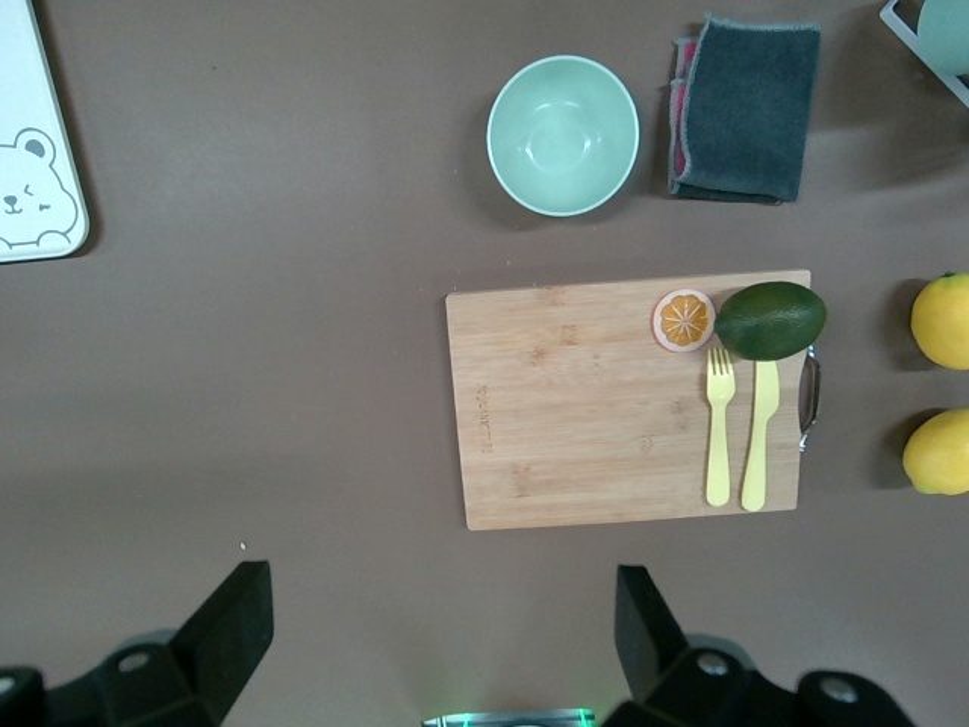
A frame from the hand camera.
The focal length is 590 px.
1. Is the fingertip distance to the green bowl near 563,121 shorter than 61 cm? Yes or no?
Yes.
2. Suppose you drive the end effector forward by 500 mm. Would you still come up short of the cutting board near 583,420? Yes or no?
No.
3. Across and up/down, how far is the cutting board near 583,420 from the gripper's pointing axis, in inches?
Right 4.2 in, down 1.5 in.
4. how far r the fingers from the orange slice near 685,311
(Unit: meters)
Around 0.425 m.
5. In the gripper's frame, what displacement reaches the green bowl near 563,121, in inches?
Right 3.1 in, up 8.9 in, forward 14.0 in.
